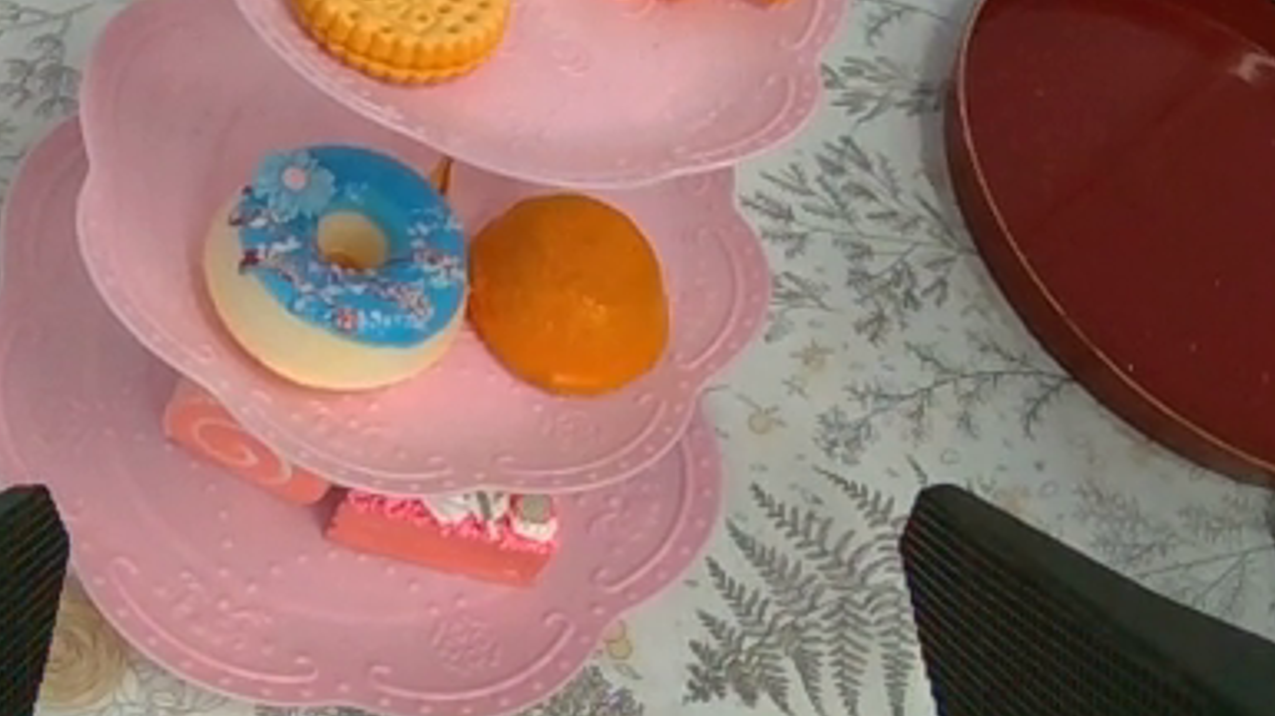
### If the image were rotated by four quarter turns, would the blue-iced doughnut sit on the right or left?
left

### Turning the picture 90 degrees clockwise into portrait, which half would hold the blue-iced doughnut, the top or bottom?
top

